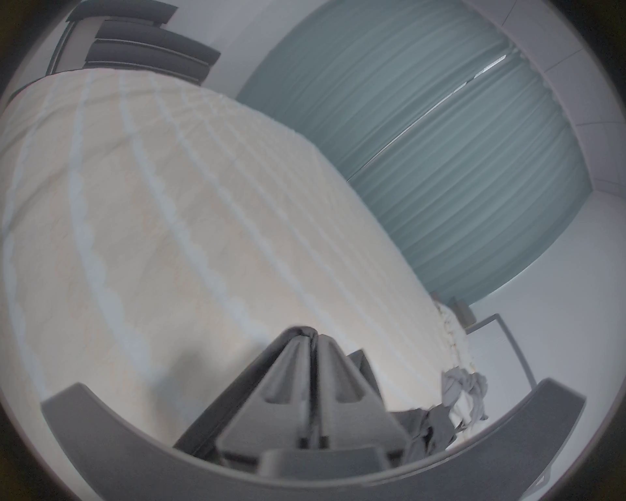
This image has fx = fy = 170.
[request] Of point (x=349, y=189) and point (x=383, y=187), which one is farther from the camera? Use a full sentence.
[reply] Between point (x=383, y=187) and point (x=349, y=189), the more distant from the lens is point (x=383, y=187).
[request] Give me the depth of point (x=357, y=177). [cm] Use a full sentence.
[reply] Point (x=357, y=177) is at a depth of 133.0 cm.
[request] Can you measure point (x=175, y=225) to point (x=364, y=174), in cm? Use a full sentence.
[reply] In the real scene, point (x=175, y=225) and point (x=364, y=174) are separated by 143.9 cm, point to point.
[request] Please verify whether the lens is less than 33 cm from point (x=405, y=309).
[reply] No.
[request] camera to point (x=364, y=174) distance pls
[cm] Use a full sentence.
[reply] The camera's distance to point (x=364, y=174) comes out to 130.2 cm.
